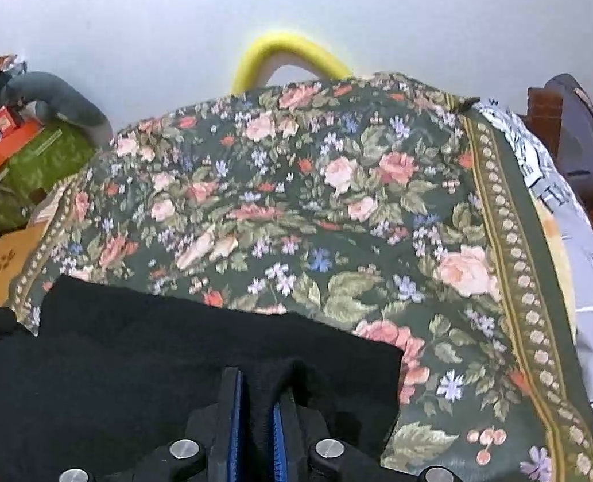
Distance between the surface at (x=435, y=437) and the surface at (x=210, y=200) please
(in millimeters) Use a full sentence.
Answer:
The distance of the surface at (x=435, y=437) from the surface at (x=210, y=200) is about 380 millimetres.
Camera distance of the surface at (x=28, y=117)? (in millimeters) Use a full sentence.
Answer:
The estimated depth of the surface at (x=28, y=117) from the camera is 1148 millimetres.
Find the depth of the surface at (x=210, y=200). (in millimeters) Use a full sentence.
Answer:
Relative to the camera, the surface at (x=210, y=200) sits at a depth of 445 millimetres.
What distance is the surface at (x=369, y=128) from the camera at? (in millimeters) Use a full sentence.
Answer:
The surface at (x=369, y=128) has a depth from the camera of 416 millimetres.
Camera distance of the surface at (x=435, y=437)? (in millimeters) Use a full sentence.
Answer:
The surface at (x=435, y=437) sits 139 millimetres from the camera.
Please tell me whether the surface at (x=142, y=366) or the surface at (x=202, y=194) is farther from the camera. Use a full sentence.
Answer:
Out of the surface at (x=142, y=366) and the surface at (x=202, y=194), the one further from the camera is the surface at (x=202, y=194).
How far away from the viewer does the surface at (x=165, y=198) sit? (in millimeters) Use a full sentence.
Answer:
The distance between the camera and the surface at (x=165, y=198) comes out to 454 millimetres.
